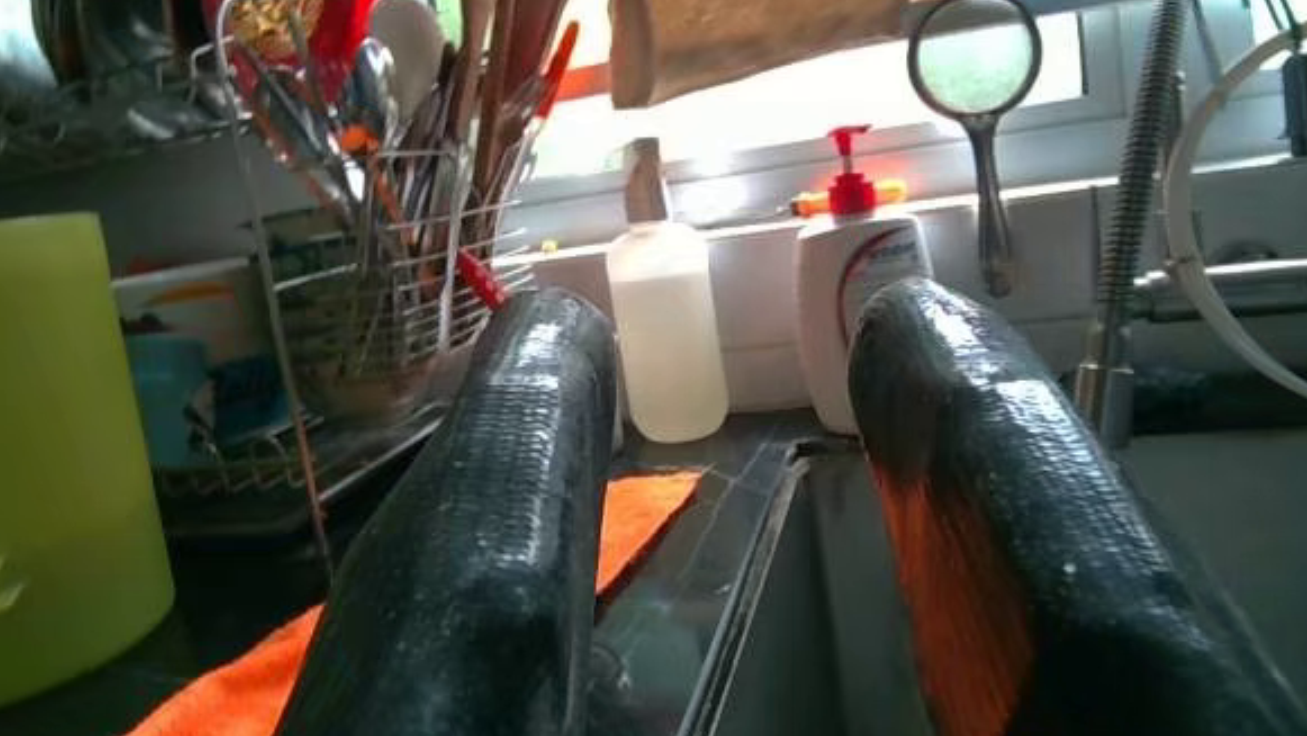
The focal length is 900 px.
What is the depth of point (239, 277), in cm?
60.9
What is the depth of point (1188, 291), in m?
0.49
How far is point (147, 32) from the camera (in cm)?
50.6
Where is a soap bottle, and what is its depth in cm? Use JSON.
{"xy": [657, 259], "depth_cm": 58.8}
